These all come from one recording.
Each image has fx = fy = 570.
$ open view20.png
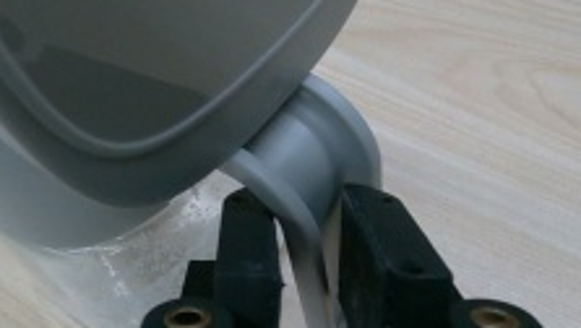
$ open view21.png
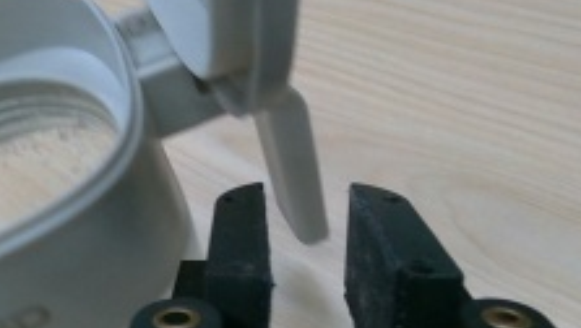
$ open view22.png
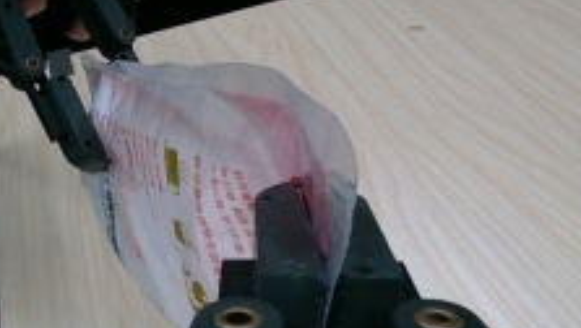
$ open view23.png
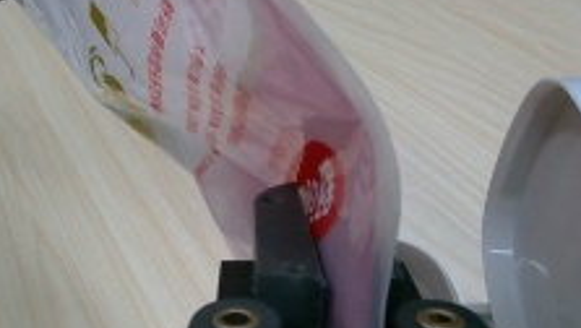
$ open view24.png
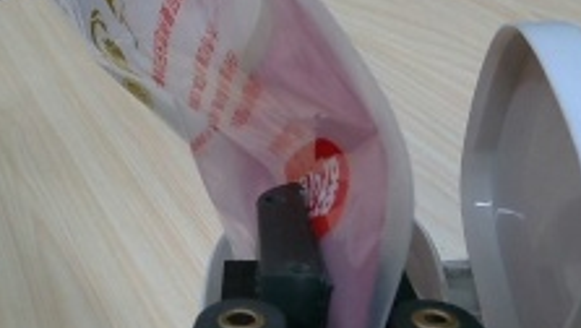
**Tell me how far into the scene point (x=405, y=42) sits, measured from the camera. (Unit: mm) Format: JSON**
{"value_mm": 410}

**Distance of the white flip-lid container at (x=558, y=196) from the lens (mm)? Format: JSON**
{"value_mm": 126}

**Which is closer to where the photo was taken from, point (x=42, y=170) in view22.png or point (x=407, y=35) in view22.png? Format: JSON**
{"value": "point (x=42, y=170) in view22.png"}

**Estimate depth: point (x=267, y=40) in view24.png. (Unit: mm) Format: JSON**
{"value_mm": 100}

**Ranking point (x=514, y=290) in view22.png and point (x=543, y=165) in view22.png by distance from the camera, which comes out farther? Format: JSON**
{"value": "point (x=543, y=165) in view22.png"}

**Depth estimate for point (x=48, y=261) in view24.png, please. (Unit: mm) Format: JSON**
{"value_mm": 322}

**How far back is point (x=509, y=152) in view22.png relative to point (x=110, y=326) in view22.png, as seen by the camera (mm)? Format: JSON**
{"value_mm": 91}

